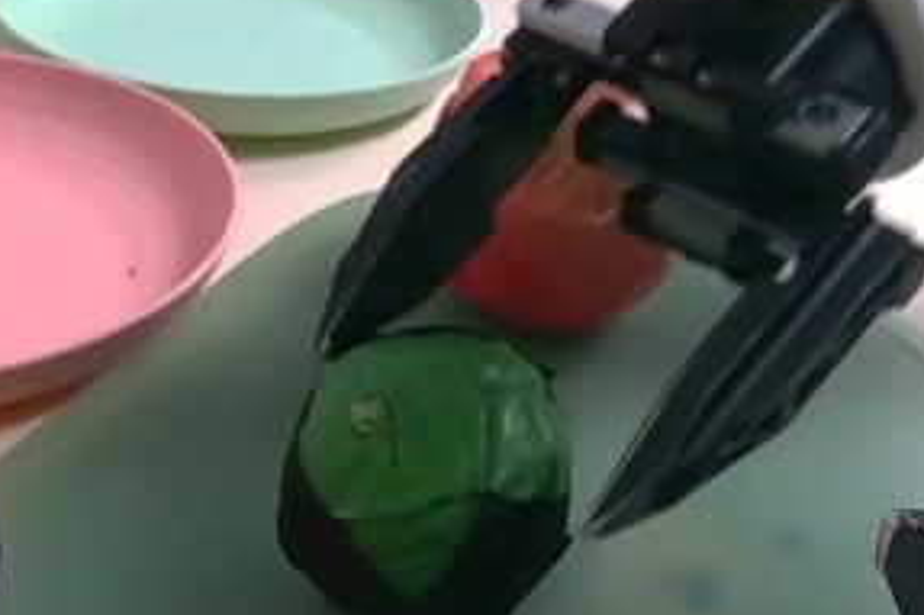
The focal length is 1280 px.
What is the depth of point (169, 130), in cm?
39.8
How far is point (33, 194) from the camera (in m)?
0.392
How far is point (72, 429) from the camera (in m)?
0.307
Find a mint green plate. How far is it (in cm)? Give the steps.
Position in the image: (278, 30)
Opposite edges: (8, 27), (481, 27)
Size in pixels = 481 - 8 = 473 px
True size ~ 18.1 cm
Distance = focal length * true size / size in pixels = 1280 * 18.1 / 473 = 49.0 cm
